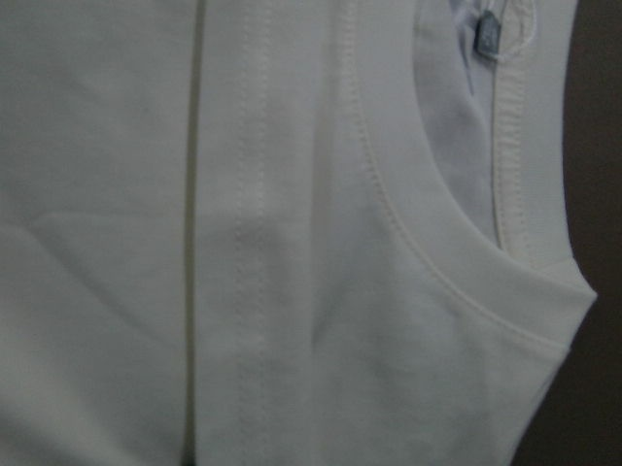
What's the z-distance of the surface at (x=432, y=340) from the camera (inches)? Approximately 6.0 in.
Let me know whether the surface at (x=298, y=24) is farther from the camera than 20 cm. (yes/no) No.
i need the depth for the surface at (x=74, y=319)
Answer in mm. Approximately 134 mm.
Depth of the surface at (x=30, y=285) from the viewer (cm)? Approximately 13.2 cm.
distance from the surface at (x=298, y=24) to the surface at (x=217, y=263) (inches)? Approximately 3.3 in.
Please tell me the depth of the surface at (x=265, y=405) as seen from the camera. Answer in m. Approximately 0.140 m.
